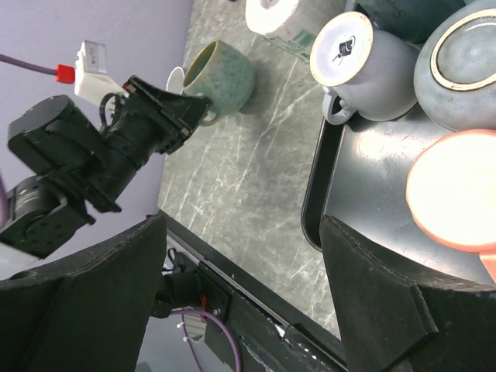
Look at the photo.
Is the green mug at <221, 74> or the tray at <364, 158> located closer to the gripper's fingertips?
the tray
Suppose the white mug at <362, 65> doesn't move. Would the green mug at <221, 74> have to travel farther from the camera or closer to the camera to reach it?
closer
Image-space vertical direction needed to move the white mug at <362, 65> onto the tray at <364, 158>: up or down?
down
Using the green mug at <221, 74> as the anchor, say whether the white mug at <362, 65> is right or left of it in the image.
right
